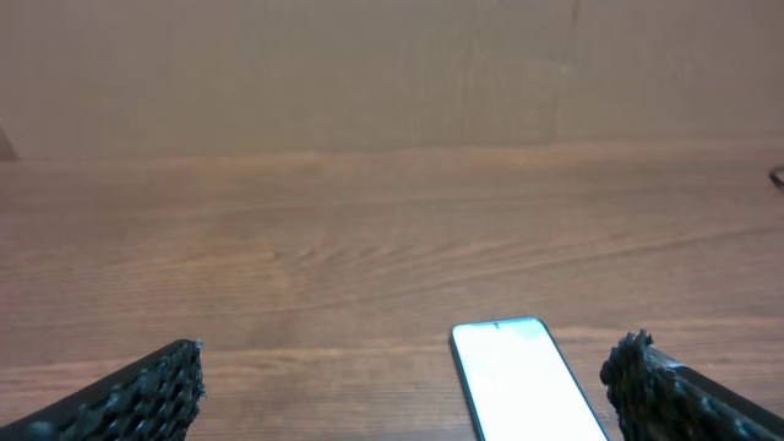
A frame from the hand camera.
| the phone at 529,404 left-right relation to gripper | right |
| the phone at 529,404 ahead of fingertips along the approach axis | 11cm |
